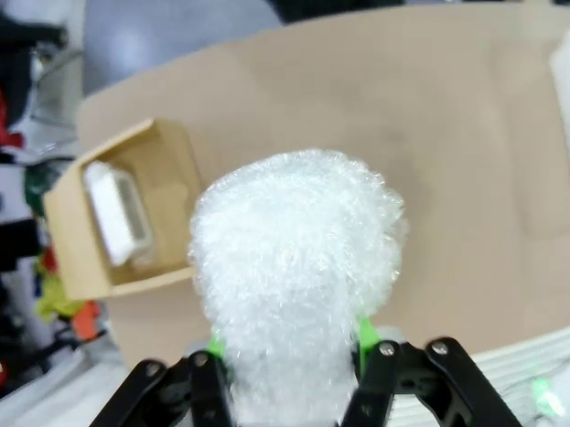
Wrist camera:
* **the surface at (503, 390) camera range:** 58 centimeters
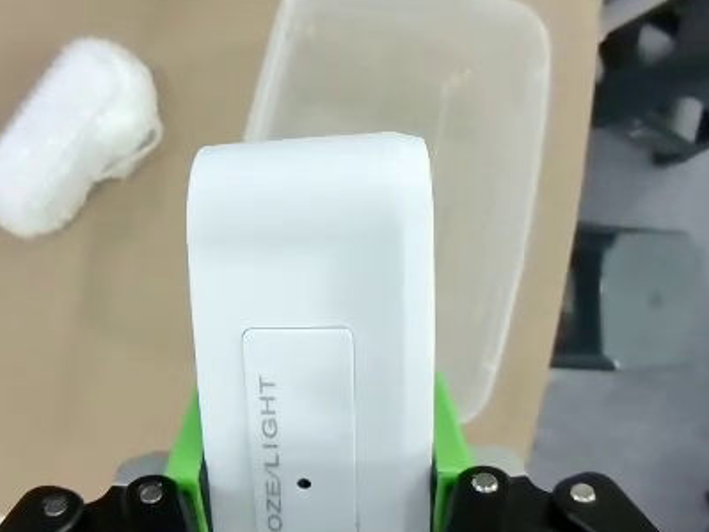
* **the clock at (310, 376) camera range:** 11 centimeters
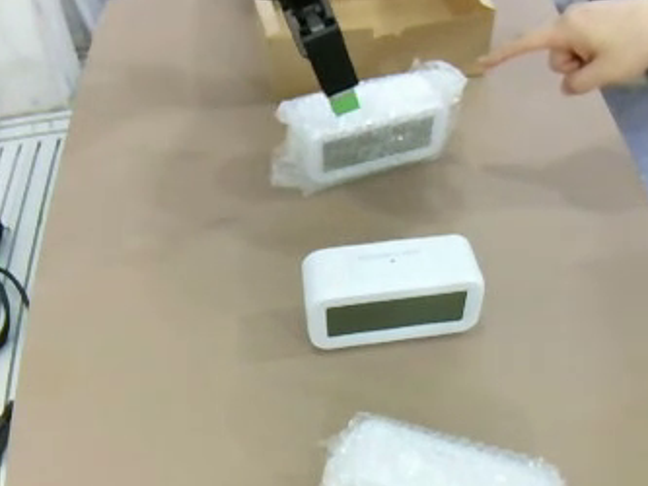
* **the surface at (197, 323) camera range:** 59 centimeters
